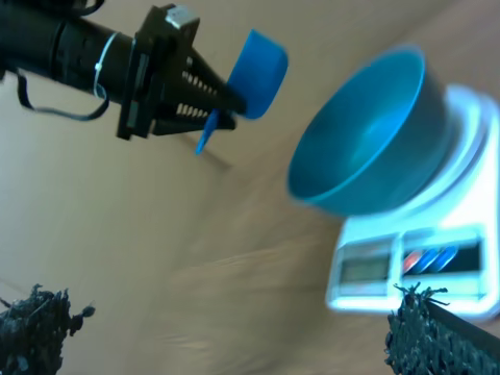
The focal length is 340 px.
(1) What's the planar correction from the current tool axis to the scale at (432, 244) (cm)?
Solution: Right by 15.1 centimetres / down by 7.6 centimetres.
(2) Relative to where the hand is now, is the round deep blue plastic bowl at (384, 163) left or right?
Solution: Right.
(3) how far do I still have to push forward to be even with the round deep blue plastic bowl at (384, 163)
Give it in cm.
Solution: 16.2 centimetres.
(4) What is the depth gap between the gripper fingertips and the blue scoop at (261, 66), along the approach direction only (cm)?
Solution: 26.8 centimetres.
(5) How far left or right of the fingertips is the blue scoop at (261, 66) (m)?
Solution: Right by 0.024 metres.
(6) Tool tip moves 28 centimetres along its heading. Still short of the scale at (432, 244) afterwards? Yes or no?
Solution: No.
